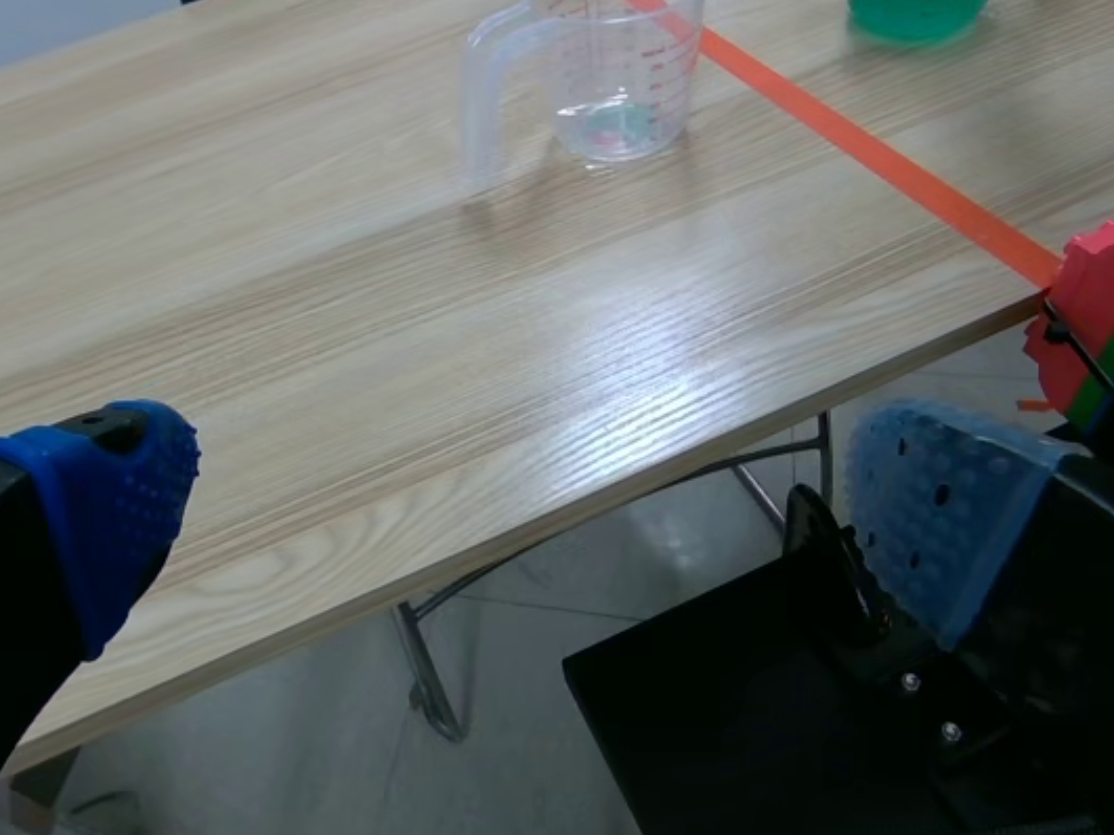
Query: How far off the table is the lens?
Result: 0.266m
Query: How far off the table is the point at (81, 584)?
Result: 0.191m
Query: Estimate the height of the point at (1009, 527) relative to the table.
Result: 0.184m
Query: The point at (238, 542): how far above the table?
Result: 0.000m
